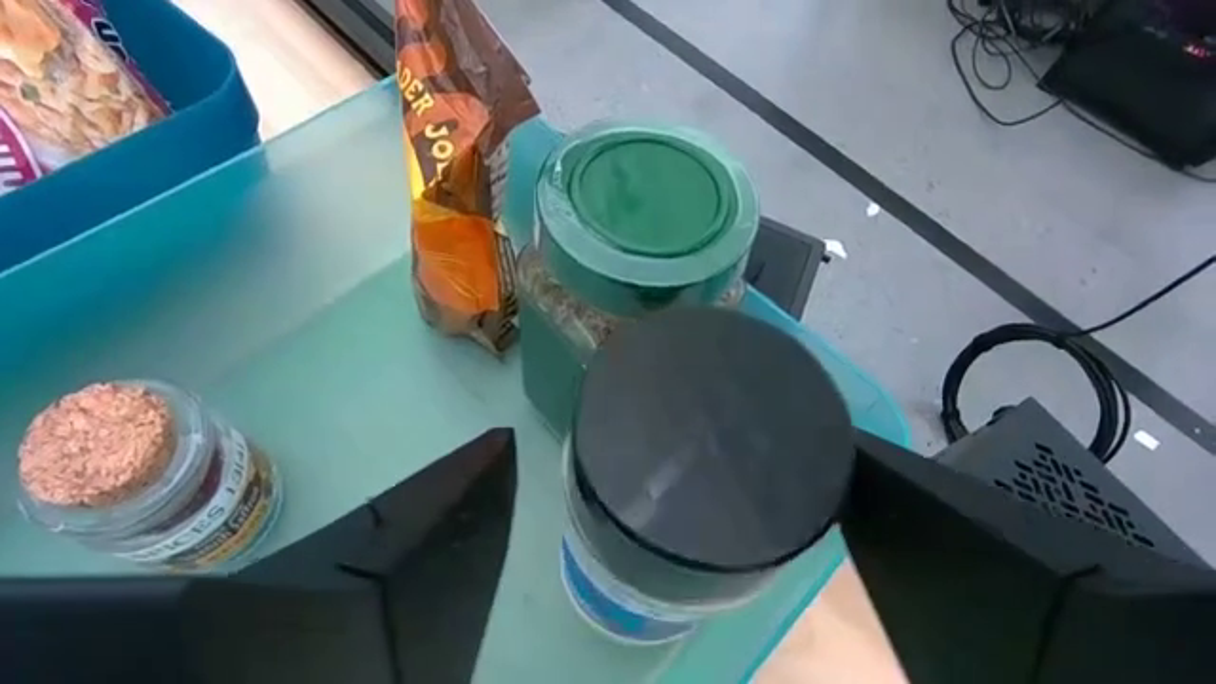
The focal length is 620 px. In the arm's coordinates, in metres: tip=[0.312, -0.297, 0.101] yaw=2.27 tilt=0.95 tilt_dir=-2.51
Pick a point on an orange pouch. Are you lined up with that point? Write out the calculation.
Orange pouch: pixel (456, 181)
Going straight down, the gripper lands at: (671, 452)
Error right in the image ≈ -0.046 m
Error up in the image ≈ 0.061 m
Image right, in the arm's axes = (cos(yaw), sin(yaw)) = (cos(2.27), sin(2.27)) = (-0.644, 0.765)
Image up, in the arm's axes = (-sin(yaw), cos(yaw)) = (-0.765, -0.644)
Move = error right * image right + error up * image up = -0.046 * (-0.644, 0.765) + 0.061 * (-0.765, -0.644) = (-0.017, -0.074) m
Target = tip + move = (0.312, -0.297) + (-0.017, -0.074) = (0.295, -0.371) m
Distance to move = sqrt((-0.017)^2 + (-0.074)^2) = 0.076 m
Lined up (within 0.02 m)? 0.076 >= 0.02, so no
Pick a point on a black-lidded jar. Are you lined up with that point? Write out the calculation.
Black-lidded jar: pixel (707, 456)
Going straight down, the gripper lands at: (671, 452)
Error right in the image ≈ 0.000 m
Error up in the image ≈ -0.012 m
Image right, in the arm's axes = (cos(yaw), sin(yaw)) = (cos(2.27), sin(2.27)) = (-0.644, 0.765)
Image up, in the arm's axes = (-sin(yaw), cos(yaw)) = (-0.765, -0.644)
Move = error right * image right + error up * image up = 0.000 * (-0.644, 0.765) + (-0.012) * (-0.765, -0.644) = (0.009, 0.008) m
Target = tip + move = (0.312, -0.297) + (0.009, 0.008) = (0.321, -0.289) m
Distance to move = sqrt(0.009^2 + 0.008^2) = 0.012 m
Lined up (within 0.02 m)? 0.012 < 0.02, so yes
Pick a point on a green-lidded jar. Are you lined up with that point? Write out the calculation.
Green-lidded jar: pixel (643, 215)
Going straight down, the gripper lands at: (671, 452)
Error right in the image ≈ -0.007 m
Error up in the image ≈ 0.040 m
Image right, in the arm's axes = (cos(yaw), sin(yaw)) = (cos(2.27), sin(2.27)) = (-0.644, 0.765)
Image up, in the arm's axes = (-sin(yaw), cos(yaw)) = (-0.765, -0.644)
Move = error right * image right + error up * image up = -0.007 * (-0.644, 0.765) + 0.040 * (-0.765, -0.644) = (-0.026, -0.031) m
Target = tip + move = (0.312, -0.297) + (-0.026, -0.031) = (0.286, -0.328) m
Distance to move = sqrt((-0.026)^2 + (-0.031)^2) = 0.040 m
Lined up (within 0.02 m)? 0.040 >= 0.02, so no
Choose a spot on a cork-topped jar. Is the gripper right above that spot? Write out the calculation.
Cork-topped jar: pixel (141, 462)
Going straight down, the gripper lands at: (671, 452)
Error right in the image ≈ -0.111 m
Error up in the image ≈ 0.007 m
Image right, in the arm's axes = (cos(yaw), sin(yaw)) = (cos(2.27), sin(2.27)) = (-0.644, 0.765)
Image up, in the arm's axes = (-sin(yaw), cos(yaw)) = (-0.765, -0.644)
Move = error right * image right + error up * image up = -0.111 * (-0.644, 0.765) + 0.007 * (-0.765, -0.644) = (0.066, -0.089) m
Target = tip + move = (0.312, -0.297) + (0.066, -0.089) = (0.378, -0.386) m
Distance to move = sqrt(0.066^2 + (-0.089)^2) = 0.111 m
Lined up (within 0.02 m)? 0.111 >= 0.02, so no
